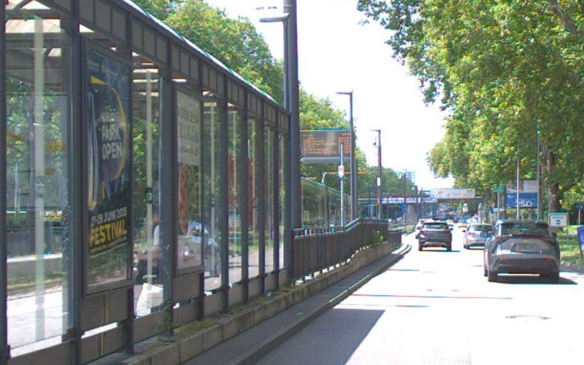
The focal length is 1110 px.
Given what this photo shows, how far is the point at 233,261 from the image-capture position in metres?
14.1

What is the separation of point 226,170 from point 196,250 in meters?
1.92

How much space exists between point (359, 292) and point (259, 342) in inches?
435

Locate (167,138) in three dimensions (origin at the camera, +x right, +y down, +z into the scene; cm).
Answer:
(-119, -41, 1108)

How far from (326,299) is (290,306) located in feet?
7.44

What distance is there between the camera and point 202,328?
39.0 feet

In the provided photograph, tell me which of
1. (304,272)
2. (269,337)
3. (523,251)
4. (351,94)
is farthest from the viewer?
(351,94)

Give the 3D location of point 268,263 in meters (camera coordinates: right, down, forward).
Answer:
(-0.33, 1.14, 16.68)

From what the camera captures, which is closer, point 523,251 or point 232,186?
point 232,186

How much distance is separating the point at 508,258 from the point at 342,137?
892cm

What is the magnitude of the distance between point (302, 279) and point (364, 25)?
21229 mm

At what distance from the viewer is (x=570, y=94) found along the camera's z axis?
42.2m

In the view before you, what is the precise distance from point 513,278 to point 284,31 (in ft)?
41.1

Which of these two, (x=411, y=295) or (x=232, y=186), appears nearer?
(x=232, y=186)

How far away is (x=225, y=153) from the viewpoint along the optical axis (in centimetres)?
1377

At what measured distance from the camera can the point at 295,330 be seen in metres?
14.7

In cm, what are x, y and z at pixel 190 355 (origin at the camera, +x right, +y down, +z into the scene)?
(-97, 159, 1087)

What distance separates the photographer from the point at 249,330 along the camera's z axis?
14.0 meters

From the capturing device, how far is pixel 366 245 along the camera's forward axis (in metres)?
34.9

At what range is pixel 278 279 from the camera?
58.9ft

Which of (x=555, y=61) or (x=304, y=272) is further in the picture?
(x=555, y=61)

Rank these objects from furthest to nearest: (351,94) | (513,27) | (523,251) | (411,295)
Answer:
(513,27) > (351,94) > (523,251) > (411,295)

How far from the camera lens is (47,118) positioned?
32681 mm
